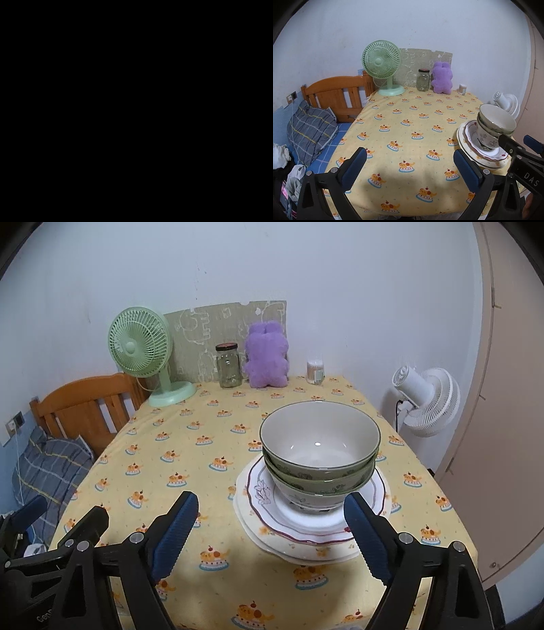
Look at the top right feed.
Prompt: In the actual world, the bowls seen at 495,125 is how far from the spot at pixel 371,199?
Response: Approximately 0.311 m

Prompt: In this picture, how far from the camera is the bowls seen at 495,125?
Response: Approximately 0.169 m

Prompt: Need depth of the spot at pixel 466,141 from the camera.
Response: Approximately 0.248 m

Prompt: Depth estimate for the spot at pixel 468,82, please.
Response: Approximately 0.695 m

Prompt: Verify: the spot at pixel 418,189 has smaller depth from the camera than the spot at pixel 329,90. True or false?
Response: True

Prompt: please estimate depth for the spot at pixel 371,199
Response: Approximately 0.162 m

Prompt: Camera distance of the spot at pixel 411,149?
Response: Approximately 0.289 m

